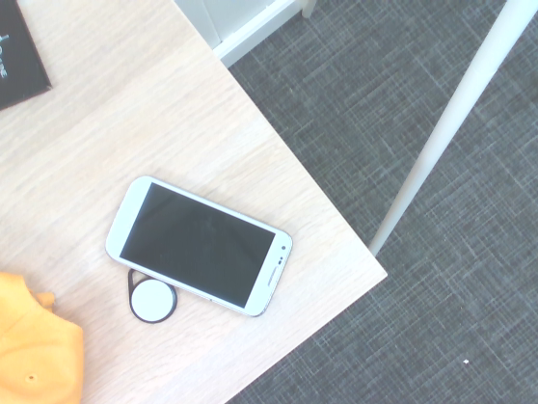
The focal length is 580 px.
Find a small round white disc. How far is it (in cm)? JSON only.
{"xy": [152, 299], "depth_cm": 42.9}
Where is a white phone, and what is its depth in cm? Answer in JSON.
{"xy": [197, 243], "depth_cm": 42.6}
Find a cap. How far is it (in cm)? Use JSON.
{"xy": [35, 375], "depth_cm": 37.7}
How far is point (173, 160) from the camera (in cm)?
44.4
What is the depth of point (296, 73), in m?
1.185
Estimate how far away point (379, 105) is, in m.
1.179
